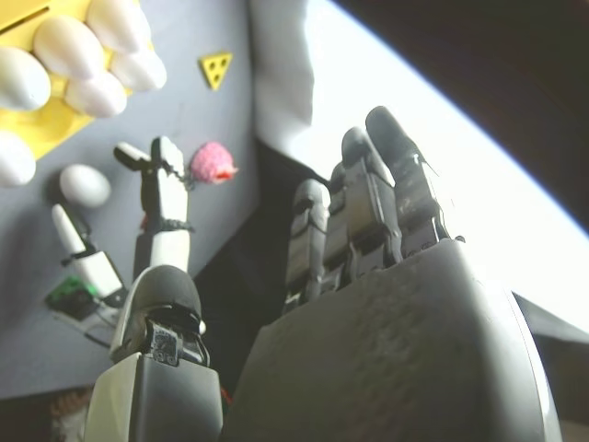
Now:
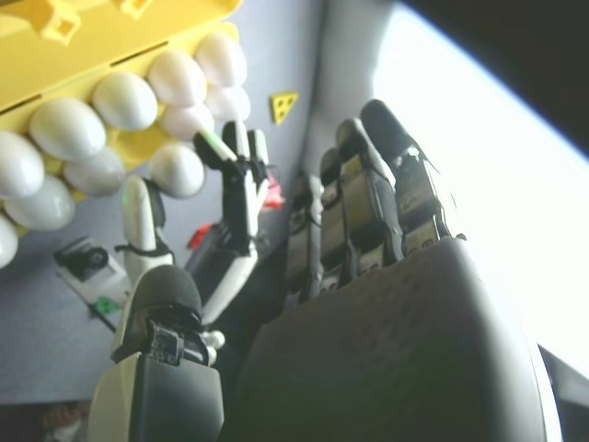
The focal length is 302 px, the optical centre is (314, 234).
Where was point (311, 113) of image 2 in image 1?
[254, 74]
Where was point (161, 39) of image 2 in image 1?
[39, 5]
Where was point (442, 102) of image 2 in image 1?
[379, 51]
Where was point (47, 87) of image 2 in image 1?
out of view
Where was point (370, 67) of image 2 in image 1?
[302, 17]
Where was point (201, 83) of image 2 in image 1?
[97, 52]
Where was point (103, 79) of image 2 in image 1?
out of view
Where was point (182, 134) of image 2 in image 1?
[91, 110]
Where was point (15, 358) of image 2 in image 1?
out of view
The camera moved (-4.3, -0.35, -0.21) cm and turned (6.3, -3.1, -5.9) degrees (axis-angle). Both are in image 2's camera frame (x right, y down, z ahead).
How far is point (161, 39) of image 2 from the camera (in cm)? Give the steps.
In image 1: (39, 5)
Lens distortion: too large to triangulate
Depth: about 21.9 cm
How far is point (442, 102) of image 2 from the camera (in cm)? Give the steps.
In image 1: (379, 51)
Lens distortion: small
Without the rotation = (379, 51) rotated by (-6.3, 3.1, 5.9) degrees = (408, 99)
Shift in x = 408 - 442 = -34 px
Pixels from centre = 408 - 314 = 94 px
Depth = (focal length * move right - pixels from centre * move ahead) / shift = (302 * (-4.3) - 94 * (-0.21)) / (-34) = (-1298.6 - (-19.74)) / (-34) = -1278.86 / (-34) = 37.6 cm
